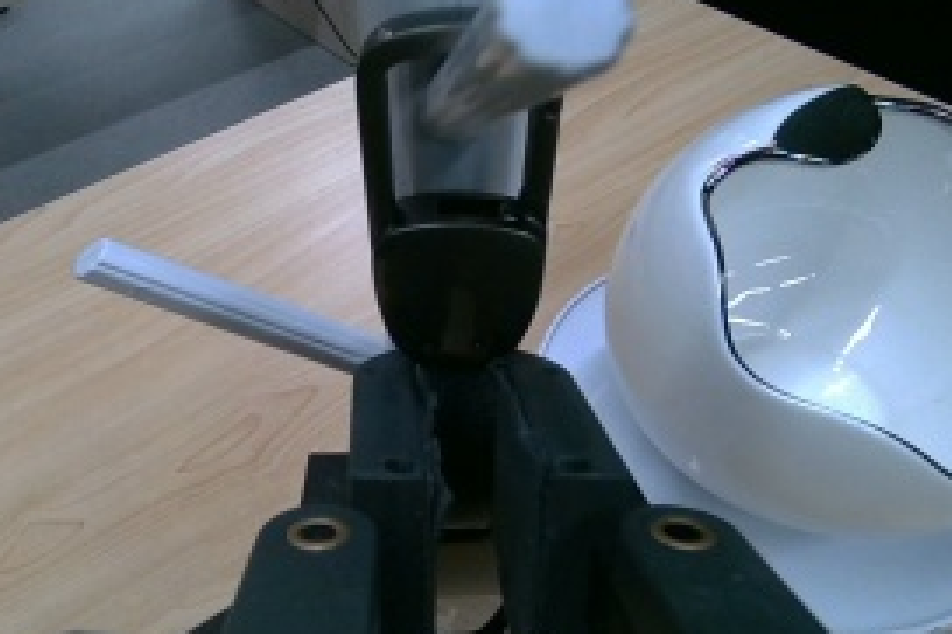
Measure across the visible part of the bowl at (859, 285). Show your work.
Physical size ≈ 12.1 cm
Edge pixels: (857, 89), (857, 530)
Size in the image = 530 - 89 = 441 px
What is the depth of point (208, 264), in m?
0.354
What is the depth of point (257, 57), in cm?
169.6
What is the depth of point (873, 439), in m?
0.175
